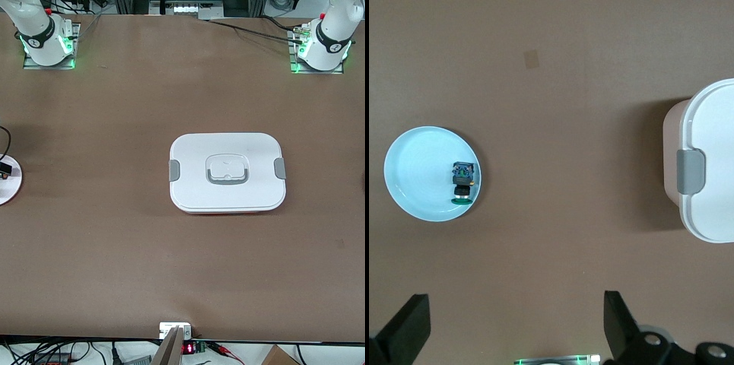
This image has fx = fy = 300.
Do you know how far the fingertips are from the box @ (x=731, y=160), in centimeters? 38.2
